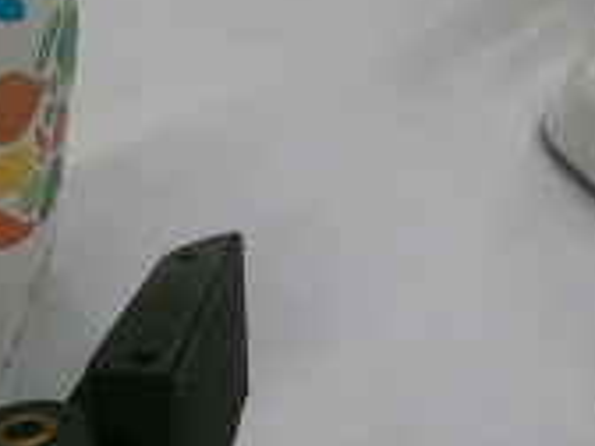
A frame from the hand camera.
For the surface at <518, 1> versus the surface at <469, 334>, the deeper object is the surface at <518, 1>.
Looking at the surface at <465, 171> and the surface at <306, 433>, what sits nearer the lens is the surface at <306, 433>.
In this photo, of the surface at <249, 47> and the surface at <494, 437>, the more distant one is the surface at <249, 47>.
